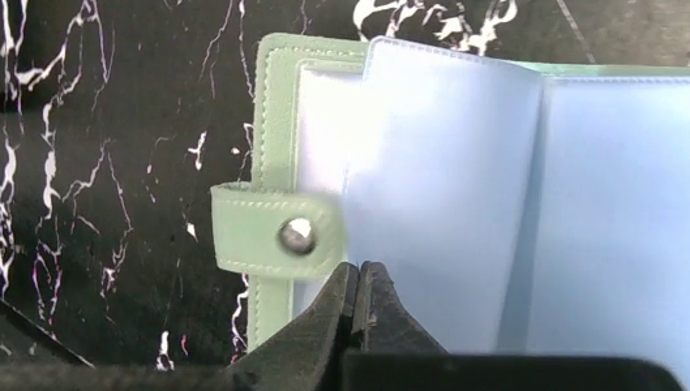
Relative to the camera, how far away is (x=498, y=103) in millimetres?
151

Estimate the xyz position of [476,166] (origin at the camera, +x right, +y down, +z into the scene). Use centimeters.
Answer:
(3.6, -0.8, 15.3)

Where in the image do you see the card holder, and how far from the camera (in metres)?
(643,217), 0.144 metres

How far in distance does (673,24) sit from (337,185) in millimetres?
103

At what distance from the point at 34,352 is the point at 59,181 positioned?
10.4 cm

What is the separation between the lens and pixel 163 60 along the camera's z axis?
24.5cm

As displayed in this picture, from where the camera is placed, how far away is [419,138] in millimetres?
155

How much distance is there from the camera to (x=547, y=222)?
0.158 meters

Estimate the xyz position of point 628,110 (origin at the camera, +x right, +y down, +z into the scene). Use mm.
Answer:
(73, -22, 140)

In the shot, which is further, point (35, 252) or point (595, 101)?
point (35, 252)

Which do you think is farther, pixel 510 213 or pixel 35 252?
pixel 35 252

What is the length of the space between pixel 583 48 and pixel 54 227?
26.3cm

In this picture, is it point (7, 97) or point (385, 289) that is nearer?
point (385, 289)

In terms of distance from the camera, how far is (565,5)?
0.160 m

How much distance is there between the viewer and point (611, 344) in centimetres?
15.5

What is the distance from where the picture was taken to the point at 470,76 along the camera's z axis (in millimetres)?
152

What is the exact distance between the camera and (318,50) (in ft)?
0.616

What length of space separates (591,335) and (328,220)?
8.5cm
